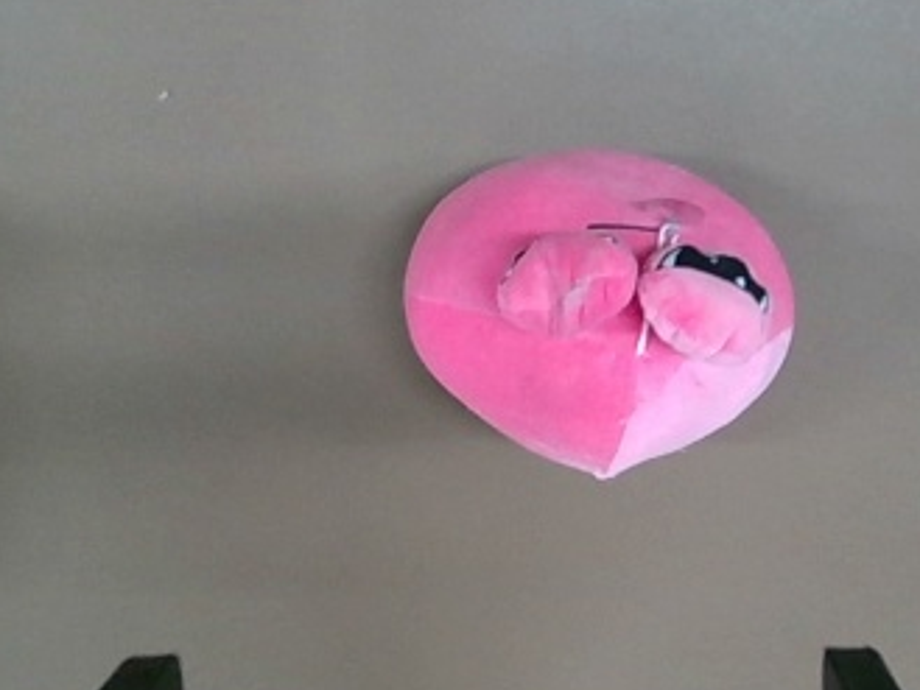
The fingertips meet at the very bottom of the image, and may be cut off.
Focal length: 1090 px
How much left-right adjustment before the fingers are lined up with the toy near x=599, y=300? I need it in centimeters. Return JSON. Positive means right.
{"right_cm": 2.2}
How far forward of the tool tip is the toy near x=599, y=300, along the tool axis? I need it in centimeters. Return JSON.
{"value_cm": 27.4}
